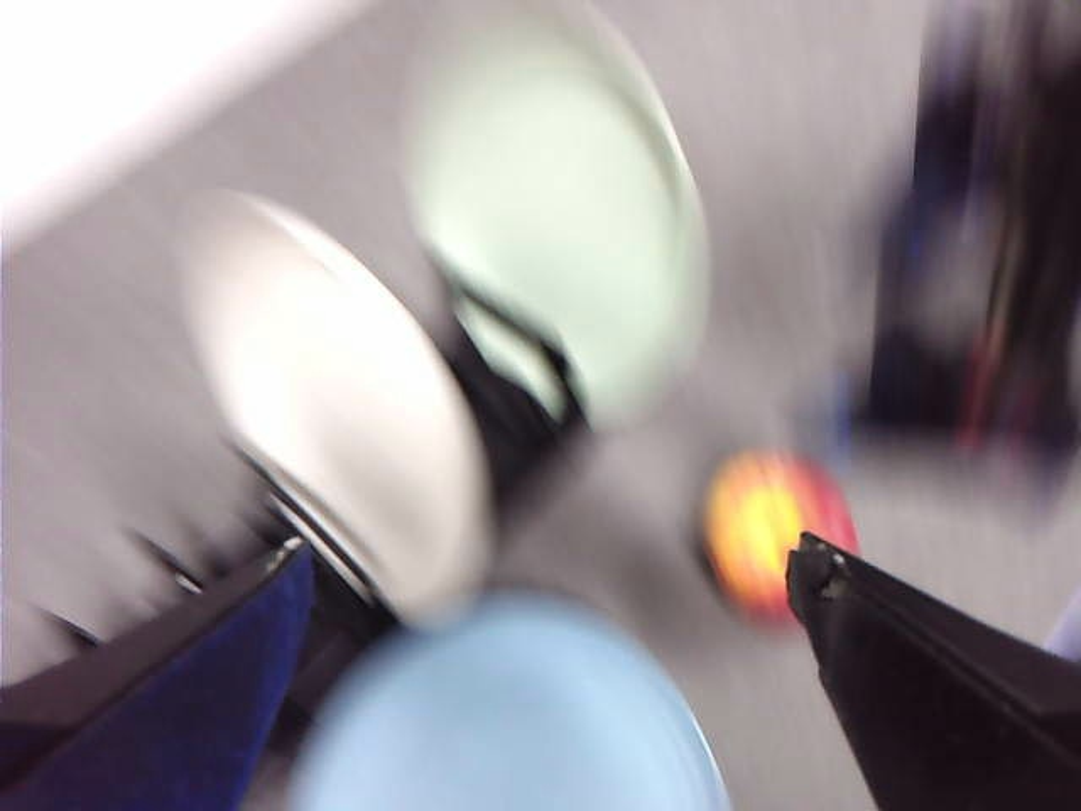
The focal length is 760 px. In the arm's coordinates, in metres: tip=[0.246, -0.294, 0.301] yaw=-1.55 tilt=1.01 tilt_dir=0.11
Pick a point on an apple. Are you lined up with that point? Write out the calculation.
Apple: at (767, 526)
Spot straight below the gripper: below the image
Offset right in the image ≈ 0.071 m
Offset up in the image ≈ 0.117 m
Image right, in the arm's axes = (cos(yaw), sin(yaw)) = (cos(-1.55), sin(-1.55)) = (0.021, -1.000)
Image up, in the arm's axes = (-sin(yaw), cos(yaw)) = (1.000, 0.021)
Move = offset right * image right + offset up * image up = 0.071 * (0.021, -1.000) + 0.117 * (1.000, 0.021) = (0.118, -0.069) m
Goal = tip + move = (0.246, -0.294) + (0.118, -0.069) = (0.364, -0.363) m
Length of the move = sqrt(0.118^2 + (-0.069)^2) = 0.137 m
Lined up (within 0.02 m)? 0.137 >= 0.02, so no
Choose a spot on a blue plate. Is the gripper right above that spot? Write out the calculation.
Blue plate: at (505, 708)
Spot straight below the gripper: below the image
Offset right in the image ≈ -0.069 m
Offset up in the image ≈ 0.058 m
Image right, in the arm's axes = (cos(yaw), sin(yaw)) = (cos(-1.55), sin(-1.55)) = (0.021, -1.000)
Image up, in the arm's axes = (-sin(yaw), cos(yaw)) = (1.000, 0.021)
Move = offset right * image right + offset up * image up = -0.069 * (0.021, -1.000) + 0.058 * (1.000, 0.021) = (0.057, 0.070) m
Goal = tip + move = (0.246, -0.294) + (0.057, 0.070) = (0.303, -0.224) m
Length of the move = sqrt(0.057^2 + 0.070^2) = 0.090 m
Lined up (within 0.02 m)? 0.090 >= 0.02, so no
